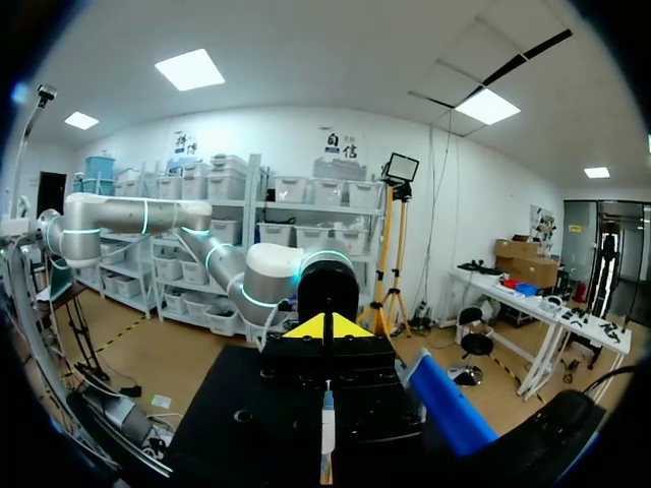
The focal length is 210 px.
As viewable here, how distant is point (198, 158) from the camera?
2160mm

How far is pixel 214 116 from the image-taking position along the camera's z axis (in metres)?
2.132

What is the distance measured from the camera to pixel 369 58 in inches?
51.03

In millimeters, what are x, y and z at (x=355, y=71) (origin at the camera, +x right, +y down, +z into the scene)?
(232, -1505, 1516)

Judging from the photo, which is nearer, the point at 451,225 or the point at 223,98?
the point at 223,98

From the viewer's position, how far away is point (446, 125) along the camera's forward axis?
7.420ft

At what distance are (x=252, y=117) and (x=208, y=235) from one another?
2.252m

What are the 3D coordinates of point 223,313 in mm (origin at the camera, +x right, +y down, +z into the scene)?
(-1079, 772, 1885)

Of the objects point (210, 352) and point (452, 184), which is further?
point (452, 184)

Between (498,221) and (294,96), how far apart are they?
11.038 ft

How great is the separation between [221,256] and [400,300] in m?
1.942

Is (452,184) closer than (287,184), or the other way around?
(287,184)

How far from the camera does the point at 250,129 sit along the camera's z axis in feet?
7.216

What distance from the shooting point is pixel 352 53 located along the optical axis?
125.6 centimetres

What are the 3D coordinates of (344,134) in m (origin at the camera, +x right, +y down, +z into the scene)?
(0.167, -1.196, 2.299)

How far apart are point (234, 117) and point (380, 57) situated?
6.018 ft

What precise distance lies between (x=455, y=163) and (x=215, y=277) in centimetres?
302.3

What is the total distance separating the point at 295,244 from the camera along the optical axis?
189.4cm

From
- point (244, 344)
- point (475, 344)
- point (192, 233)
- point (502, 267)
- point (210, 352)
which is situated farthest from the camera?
point (502, 267)

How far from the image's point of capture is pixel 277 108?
2203 mm

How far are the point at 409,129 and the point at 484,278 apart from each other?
1.977 meters

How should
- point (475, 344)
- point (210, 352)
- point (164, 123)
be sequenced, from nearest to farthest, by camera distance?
point (475, 344)
point (210, 352)
point (164, 123)

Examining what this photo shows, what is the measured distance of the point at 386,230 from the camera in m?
1.755
